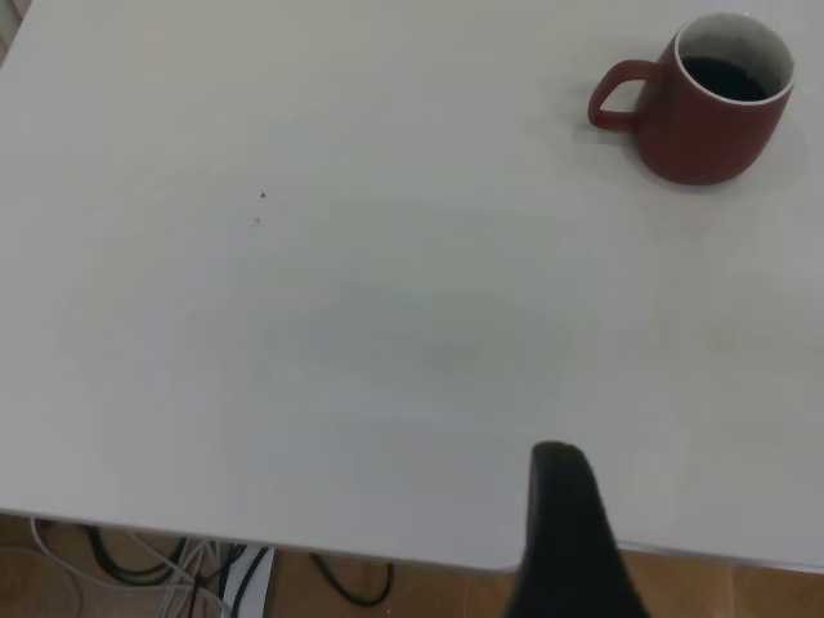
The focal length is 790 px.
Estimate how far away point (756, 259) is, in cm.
54.0
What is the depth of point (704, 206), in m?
0.557
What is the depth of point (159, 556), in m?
1.307
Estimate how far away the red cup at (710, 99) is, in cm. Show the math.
True size ≈ 8.9 cm
Edges: (659, 59), (766, 142)
Size in the image = √((766 - 659)² + (142 - 59)²) = 135 px
Depth = focal length × true size / size in the image = 790 × 8.9 / 135 = 52.1 cm
